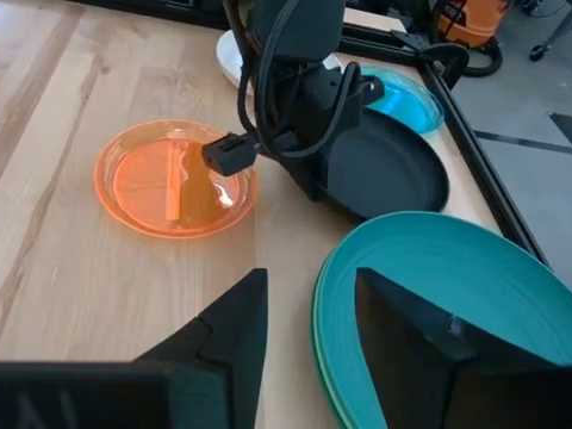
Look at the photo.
(1) Measure the gap from the fingertips to the plate at (x=390, y=173). Answer in millimeters.
Solution: roughly 385 mm
